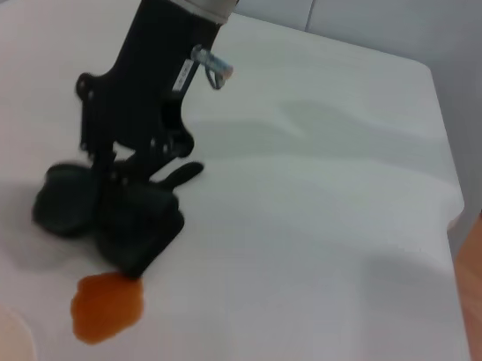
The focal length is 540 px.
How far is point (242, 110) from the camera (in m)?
0.602
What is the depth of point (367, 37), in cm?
86.0
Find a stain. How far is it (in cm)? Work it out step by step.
Location: (107, 305)
Edge pixels: (70, 312), (143, 303)
Apparent size = √((143 − 70)² + (312 − 303)²) = 74 px
Physical size ≈ 4.4 cm
Depth = focal length × physical size / apparent size = 540 × 4.4 / 74 = 32.1 cm
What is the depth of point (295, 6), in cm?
85.5
